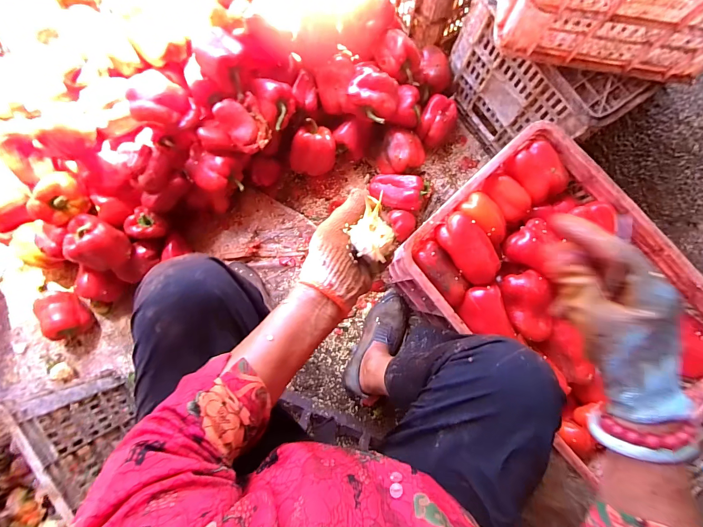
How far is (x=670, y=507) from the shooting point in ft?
0.912

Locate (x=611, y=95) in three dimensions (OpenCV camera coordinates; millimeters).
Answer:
(447, -289, 586)

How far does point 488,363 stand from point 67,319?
2.941 ft

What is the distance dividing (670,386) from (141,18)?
1.067m

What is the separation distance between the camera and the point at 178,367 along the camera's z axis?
1.223 feet

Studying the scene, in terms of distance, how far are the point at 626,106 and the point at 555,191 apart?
194 mm

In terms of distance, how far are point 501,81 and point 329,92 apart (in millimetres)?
361

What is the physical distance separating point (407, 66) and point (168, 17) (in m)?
0.544

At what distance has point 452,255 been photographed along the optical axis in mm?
552

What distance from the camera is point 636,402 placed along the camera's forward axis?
0.911 ft

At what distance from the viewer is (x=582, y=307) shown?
296 millimetres

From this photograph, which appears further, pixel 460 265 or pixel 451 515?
pixel 460 265

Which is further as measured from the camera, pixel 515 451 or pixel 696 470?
pixel 696 470

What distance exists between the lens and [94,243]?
66.3cm

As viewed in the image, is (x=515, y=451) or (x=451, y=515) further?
(x=515, y=451)

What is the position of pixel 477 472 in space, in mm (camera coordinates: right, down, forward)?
(135, 225, 367)

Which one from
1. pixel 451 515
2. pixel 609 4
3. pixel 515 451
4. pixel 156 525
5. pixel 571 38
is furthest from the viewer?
pixel 571 38

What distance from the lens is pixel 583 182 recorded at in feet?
1.954

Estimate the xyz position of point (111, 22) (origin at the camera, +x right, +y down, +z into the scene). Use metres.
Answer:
(-0.509, -0.513, 0.725)

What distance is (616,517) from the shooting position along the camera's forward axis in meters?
0.306

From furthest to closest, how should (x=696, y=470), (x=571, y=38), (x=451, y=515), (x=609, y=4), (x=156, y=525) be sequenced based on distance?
(x=696, y=470) > (x=571, y=38) > (x=609, y=4) > (x=451, y=515) > (x=156, y=525)

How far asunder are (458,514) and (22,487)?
0.889 metres

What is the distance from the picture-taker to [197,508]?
245 millimetres
